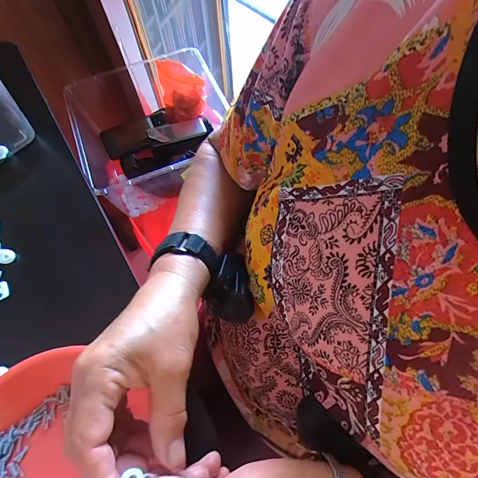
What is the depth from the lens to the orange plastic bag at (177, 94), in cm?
72.2
